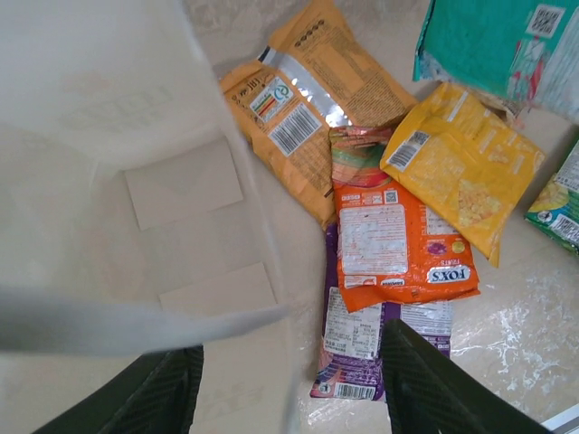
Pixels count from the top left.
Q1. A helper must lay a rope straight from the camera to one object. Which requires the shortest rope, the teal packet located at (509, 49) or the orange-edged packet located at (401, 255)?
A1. The teal packet.

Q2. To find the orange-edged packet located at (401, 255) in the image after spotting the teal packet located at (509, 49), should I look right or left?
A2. Left.

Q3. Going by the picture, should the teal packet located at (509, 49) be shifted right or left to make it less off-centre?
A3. Left.

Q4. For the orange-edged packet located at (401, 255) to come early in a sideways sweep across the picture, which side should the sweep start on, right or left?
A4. Right.

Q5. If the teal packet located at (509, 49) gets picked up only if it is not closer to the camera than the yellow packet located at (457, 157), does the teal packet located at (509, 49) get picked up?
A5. No.

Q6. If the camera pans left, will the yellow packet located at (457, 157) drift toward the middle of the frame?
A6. No.

